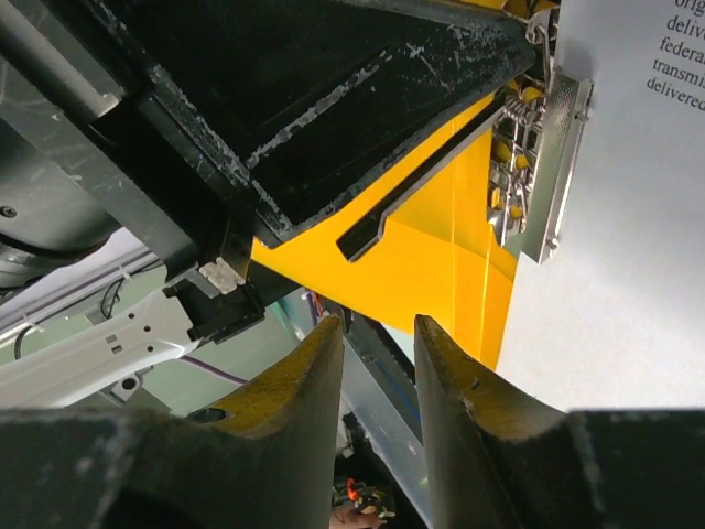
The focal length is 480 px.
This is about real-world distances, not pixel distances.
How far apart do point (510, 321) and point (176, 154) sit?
0.15 meters

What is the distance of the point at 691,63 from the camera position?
9.0cm

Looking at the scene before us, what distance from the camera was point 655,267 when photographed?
0.12 metres

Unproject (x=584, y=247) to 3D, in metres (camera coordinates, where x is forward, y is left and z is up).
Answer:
(0.142, -0.072, 0.005)

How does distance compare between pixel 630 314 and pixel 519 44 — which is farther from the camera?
pixel 630 314

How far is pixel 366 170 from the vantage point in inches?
4.84

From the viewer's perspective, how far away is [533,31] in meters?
0.12

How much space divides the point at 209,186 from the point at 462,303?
0.460 ft

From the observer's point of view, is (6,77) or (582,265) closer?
(6,77)

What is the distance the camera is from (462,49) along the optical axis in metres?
0.11

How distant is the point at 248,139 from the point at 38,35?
0.04m

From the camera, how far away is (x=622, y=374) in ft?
0.51

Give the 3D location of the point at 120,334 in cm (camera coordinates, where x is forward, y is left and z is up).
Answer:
(42.7, 20.4, -6.2)

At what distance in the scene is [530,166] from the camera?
0.457 ft

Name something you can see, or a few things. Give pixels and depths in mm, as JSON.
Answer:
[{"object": "clip bar", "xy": [554, 165], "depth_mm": 132}, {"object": "files", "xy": [703, 276], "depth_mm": 110}]

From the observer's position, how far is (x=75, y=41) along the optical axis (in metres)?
0.09

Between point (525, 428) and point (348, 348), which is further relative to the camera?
point (348, 348)

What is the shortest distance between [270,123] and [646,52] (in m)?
0.09
